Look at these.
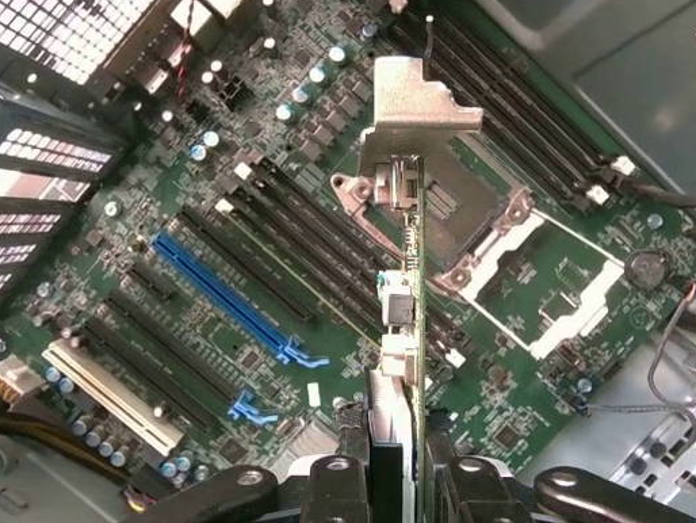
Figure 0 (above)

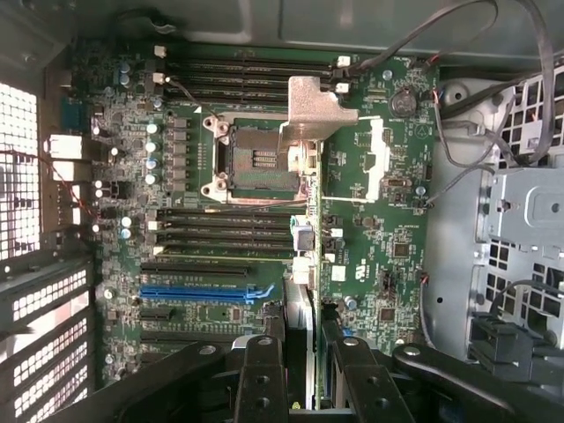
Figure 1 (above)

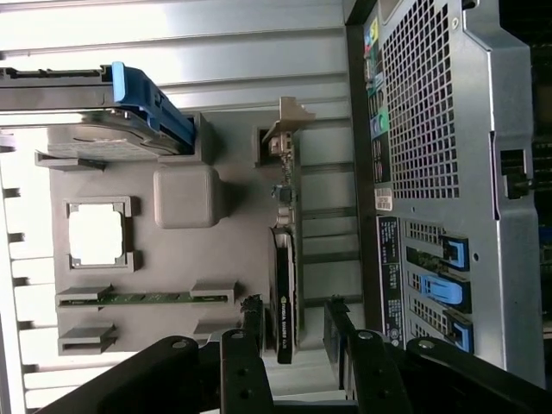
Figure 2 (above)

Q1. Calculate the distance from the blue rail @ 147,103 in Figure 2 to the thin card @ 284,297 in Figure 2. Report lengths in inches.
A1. 5.6

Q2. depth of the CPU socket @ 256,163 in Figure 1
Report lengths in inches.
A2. 11.4

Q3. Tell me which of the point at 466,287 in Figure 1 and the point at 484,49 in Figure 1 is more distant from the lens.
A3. point at 466,287 in Figure 1

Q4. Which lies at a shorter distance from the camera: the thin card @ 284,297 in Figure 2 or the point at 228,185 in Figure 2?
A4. thin card @ 284,297 in Figure 2

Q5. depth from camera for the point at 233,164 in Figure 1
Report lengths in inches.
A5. 11.4

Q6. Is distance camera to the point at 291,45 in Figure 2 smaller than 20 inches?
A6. yep

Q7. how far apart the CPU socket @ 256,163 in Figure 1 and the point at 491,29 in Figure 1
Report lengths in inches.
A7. 7.7

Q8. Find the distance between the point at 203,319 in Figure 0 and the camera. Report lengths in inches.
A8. 11.7

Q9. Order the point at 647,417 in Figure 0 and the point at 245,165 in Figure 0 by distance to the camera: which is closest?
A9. point at 245,165 in Figure 0

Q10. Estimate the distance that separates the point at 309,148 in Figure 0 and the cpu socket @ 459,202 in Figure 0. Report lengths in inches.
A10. 3.4

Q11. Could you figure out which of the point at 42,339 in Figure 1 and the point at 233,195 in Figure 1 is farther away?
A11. point at 233,195 in Figure 1

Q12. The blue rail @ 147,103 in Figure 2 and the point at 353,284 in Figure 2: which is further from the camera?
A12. point at 353,284 in Figure 2

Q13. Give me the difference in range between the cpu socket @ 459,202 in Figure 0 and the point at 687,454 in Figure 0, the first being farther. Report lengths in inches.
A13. 2.3

